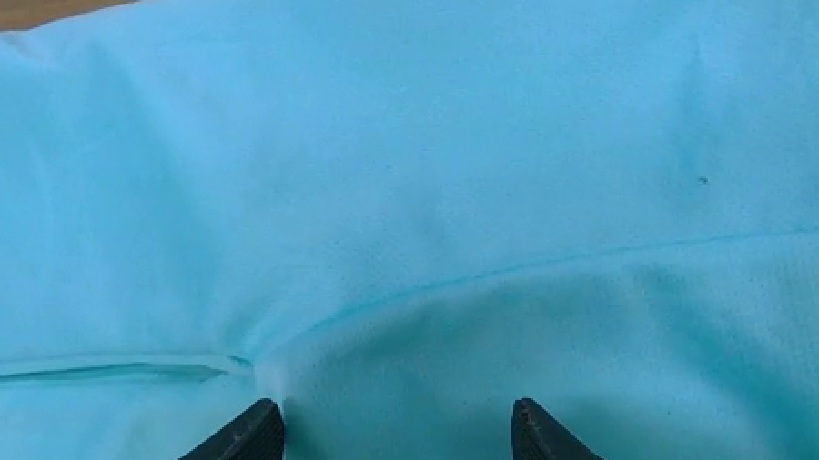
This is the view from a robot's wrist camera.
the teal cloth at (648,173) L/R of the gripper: right
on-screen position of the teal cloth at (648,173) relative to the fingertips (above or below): above
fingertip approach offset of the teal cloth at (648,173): 44 mm
